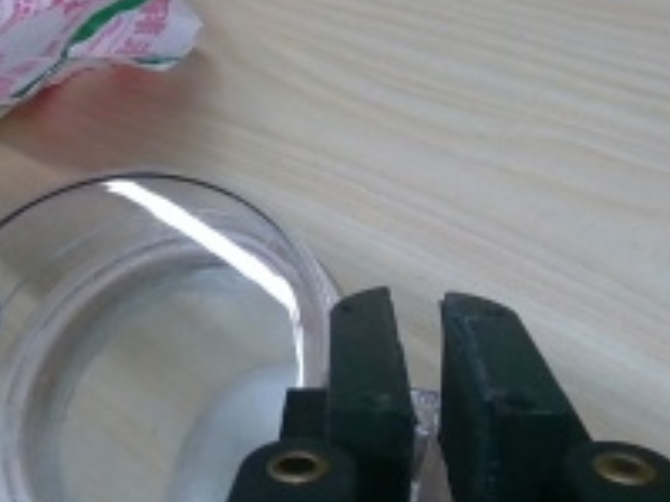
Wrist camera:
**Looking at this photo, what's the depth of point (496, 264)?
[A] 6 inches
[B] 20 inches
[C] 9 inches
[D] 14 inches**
C

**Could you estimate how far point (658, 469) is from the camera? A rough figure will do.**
3 inches

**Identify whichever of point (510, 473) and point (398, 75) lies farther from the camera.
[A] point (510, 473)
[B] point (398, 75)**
B

